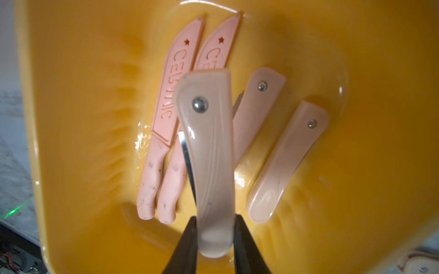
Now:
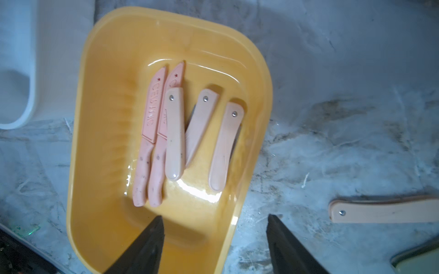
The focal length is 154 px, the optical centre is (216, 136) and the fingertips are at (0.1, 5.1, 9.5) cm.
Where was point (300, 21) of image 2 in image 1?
out of view
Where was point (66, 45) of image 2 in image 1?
out of view
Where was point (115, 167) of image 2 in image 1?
[111, 173]
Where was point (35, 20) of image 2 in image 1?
out of view
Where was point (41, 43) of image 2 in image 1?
out of view
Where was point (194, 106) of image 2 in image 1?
[239, 96]
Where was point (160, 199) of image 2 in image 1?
[174, 216]
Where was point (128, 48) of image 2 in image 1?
out of view
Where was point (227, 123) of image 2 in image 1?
[296, 139]
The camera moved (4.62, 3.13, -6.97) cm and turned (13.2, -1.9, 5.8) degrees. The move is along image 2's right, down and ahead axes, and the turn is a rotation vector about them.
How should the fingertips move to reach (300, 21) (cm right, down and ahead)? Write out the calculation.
Same point in image 1: out of view, so can't triangulate
Depth by eye ≈ 15.4 cm
Right of the camera ≈ 8.5 cm
Down from the camera ≈ -10.7 cm
From the fingertips = (right, down, depth) - fingertips = (8.5, -10.7, 15.4) - (0.1, 5.1, 9.5) = (8.4, -15.8, 5.9) cm
Is that point where the fingertips would close? no
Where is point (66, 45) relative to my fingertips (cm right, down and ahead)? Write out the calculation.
Same point in image 1: out of view, so can't triangulate
Depth by eye ≈ 16.3 cm
Right of the camera ≈ -15.9 cm
Down from the camera ≈ -9.0 cm
From the fingertips = (right, down, depth) - fingertips = (-15.9, -9.0, 16.3) - (0.1, 5.1, 9.5) = (-16.0, -14.1, 6.8) cm
Is that point where the fingertips would close? no
